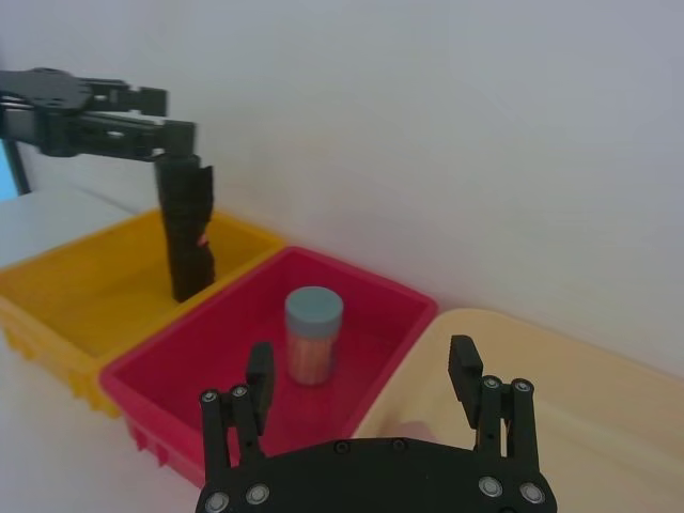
A string stretched from the spot at pixel column 29, row 130 to the spot at pixel column 22, row 367 would measure 23.1 cm.
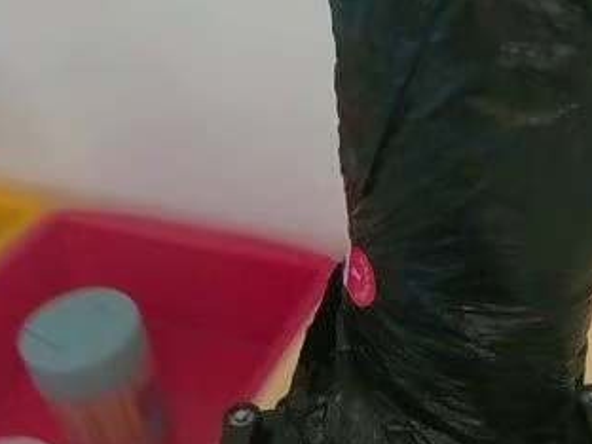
A string stretched from the spot at pixel column 382, row 99 to the spot at pixel column 112, row 111 would measure 38.5 cm.
